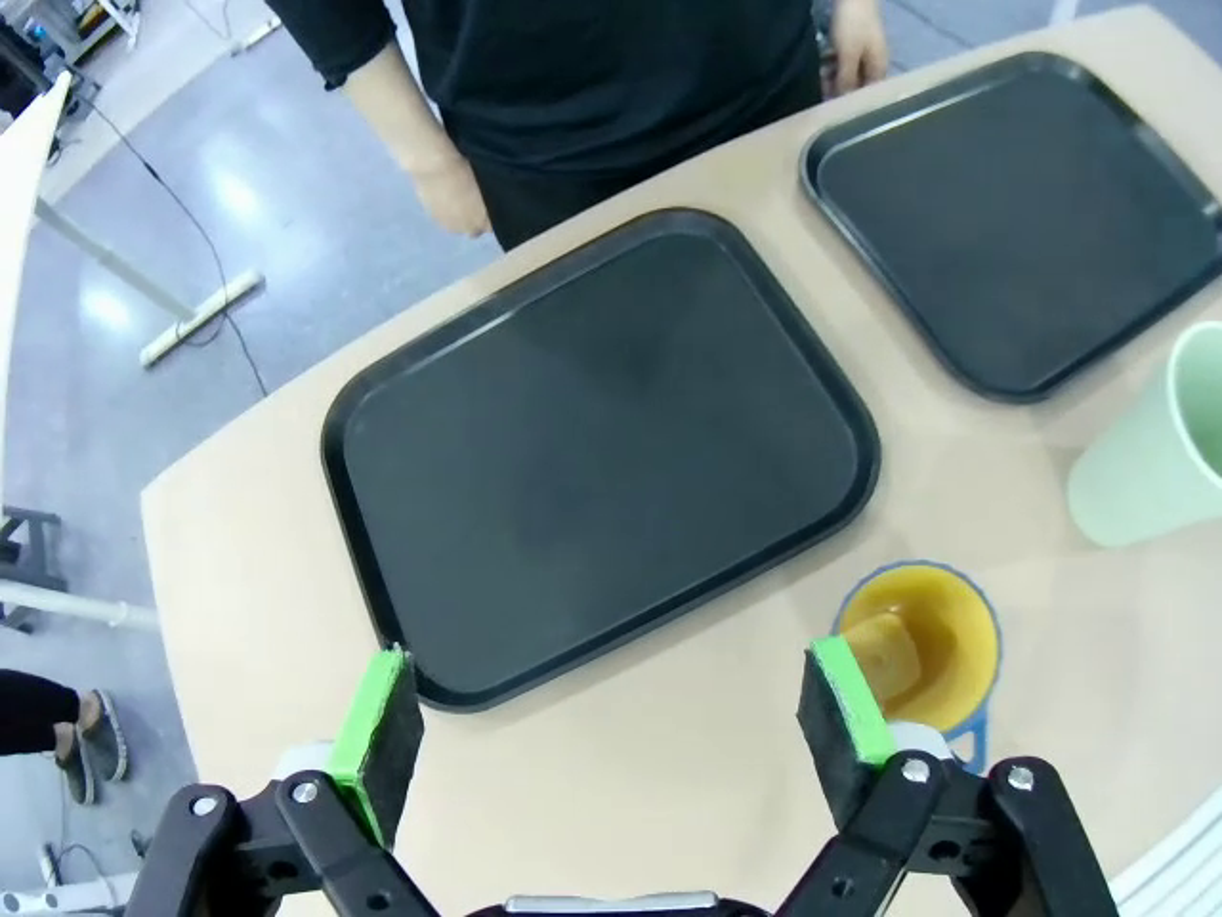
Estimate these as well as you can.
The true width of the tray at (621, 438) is 34.4 cm.
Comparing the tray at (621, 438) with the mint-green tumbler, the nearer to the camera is the mint-green tumbler.
